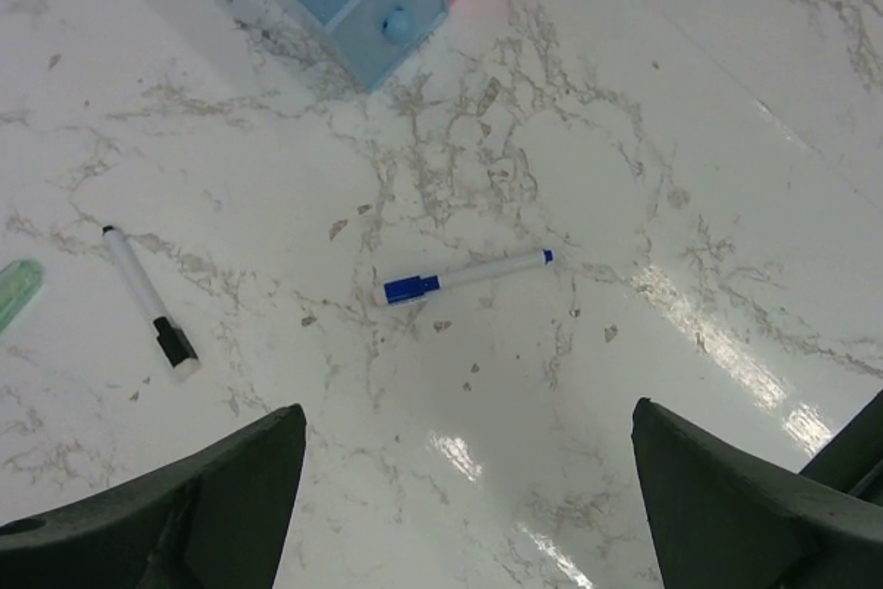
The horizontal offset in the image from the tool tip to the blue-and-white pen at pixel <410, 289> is 36 millimetres left.
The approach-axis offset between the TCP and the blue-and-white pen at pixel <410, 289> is 170 millimetres.
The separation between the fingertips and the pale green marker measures 370 millimetres.
